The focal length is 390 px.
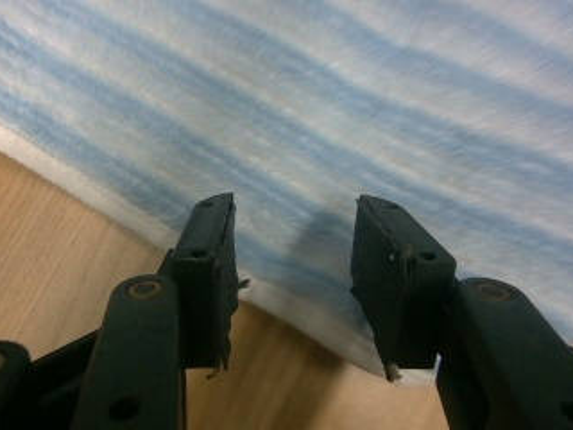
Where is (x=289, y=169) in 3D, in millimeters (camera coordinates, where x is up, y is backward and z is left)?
(15, -127, -1)

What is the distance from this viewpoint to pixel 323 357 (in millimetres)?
123

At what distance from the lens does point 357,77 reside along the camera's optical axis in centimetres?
13.0

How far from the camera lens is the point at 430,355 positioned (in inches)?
3.12

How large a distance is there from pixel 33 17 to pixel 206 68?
0.063 metres

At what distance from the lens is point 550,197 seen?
0.422ft

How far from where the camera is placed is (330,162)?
0.418 ft

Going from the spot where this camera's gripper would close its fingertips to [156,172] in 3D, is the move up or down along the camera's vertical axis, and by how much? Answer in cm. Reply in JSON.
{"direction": "up", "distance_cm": 2.1}

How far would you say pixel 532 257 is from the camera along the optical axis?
0.127 metres

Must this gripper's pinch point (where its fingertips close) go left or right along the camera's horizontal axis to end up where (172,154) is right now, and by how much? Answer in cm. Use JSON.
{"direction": "left", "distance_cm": 3.9}

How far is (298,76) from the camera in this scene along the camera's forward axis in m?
0.129

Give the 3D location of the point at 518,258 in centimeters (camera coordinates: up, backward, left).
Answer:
(-1.4, -12.6, -7.2)

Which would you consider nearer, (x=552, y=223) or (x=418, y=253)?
(x=418, y=253)

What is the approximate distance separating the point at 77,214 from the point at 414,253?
104mm

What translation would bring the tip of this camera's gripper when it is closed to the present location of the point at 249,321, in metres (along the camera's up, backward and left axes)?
(-0.026, -0.009, 0.013)

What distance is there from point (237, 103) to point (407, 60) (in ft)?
0.190

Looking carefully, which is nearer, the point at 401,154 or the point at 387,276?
the point at 387,276

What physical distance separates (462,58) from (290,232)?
0.080 m

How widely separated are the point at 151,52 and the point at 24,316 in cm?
9.6

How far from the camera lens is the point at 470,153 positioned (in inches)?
5.06

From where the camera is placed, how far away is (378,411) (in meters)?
0.122

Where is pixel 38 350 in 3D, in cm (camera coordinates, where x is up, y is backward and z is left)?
(-4.4, -11.9, 8.0)

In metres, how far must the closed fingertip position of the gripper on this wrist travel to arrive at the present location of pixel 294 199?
0.017

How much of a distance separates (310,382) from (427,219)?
6.3 cm
